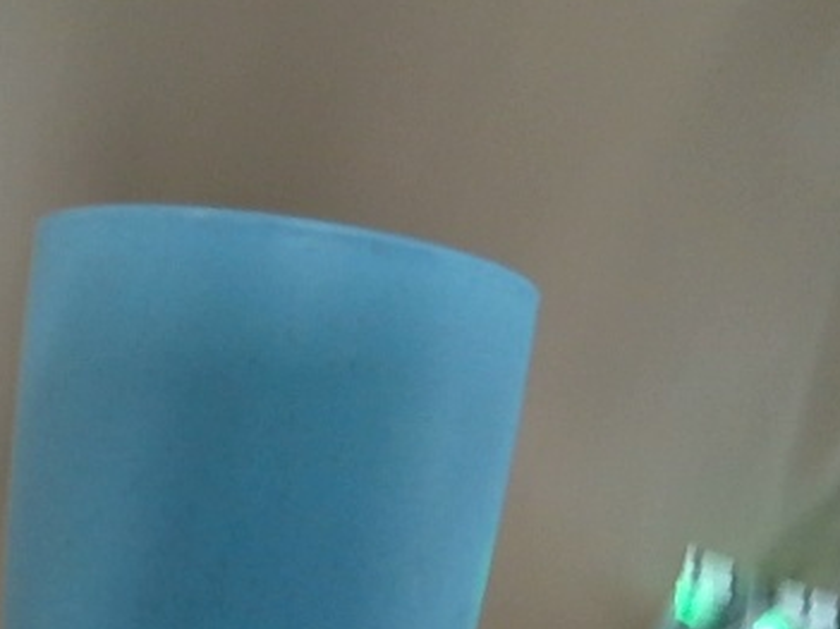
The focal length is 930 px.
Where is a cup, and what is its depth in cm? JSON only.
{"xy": [266, 424], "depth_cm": 11.6}
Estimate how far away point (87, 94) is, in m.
0.426
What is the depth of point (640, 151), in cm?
53.5
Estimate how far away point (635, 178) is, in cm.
53.7
